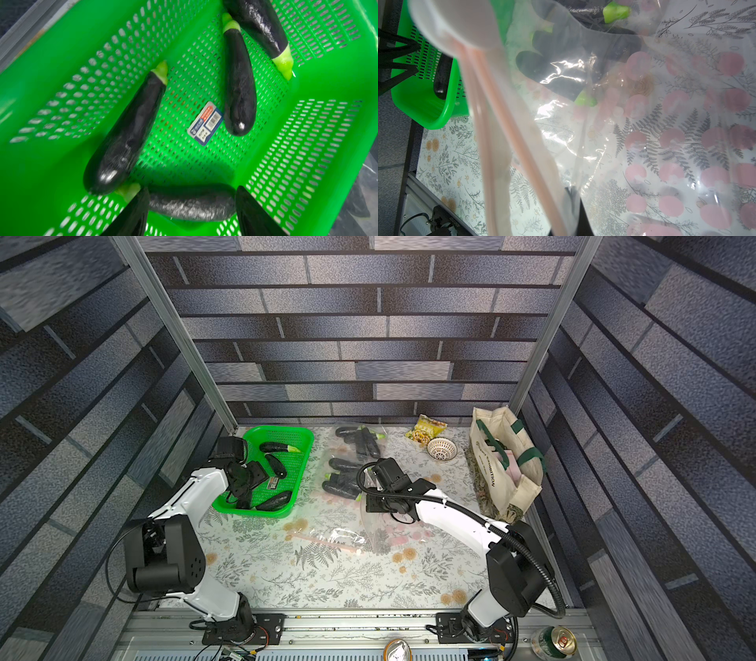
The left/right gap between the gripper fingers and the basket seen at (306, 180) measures 0.134 m to the right.
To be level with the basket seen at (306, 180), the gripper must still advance 0.044 m.
